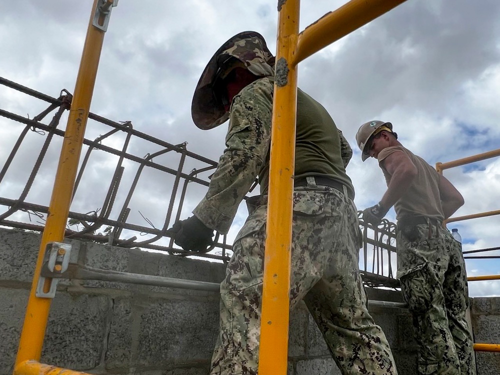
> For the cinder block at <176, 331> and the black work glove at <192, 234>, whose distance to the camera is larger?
the cinder block
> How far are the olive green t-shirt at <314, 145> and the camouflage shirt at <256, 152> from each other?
0.28 meters
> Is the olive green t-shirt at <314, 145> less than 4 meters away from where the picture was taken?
yep
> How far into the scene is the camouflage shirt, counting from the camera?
1.93 meters
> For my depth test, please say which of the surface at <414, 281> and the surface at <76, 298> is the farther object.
the surface at <414, 281>
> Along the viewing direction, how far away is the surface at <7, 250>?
1.96 meters
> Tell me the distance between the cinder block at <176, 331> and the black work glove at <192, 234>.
0.51 meters
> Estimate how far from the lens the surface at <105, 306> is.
2.14 meters
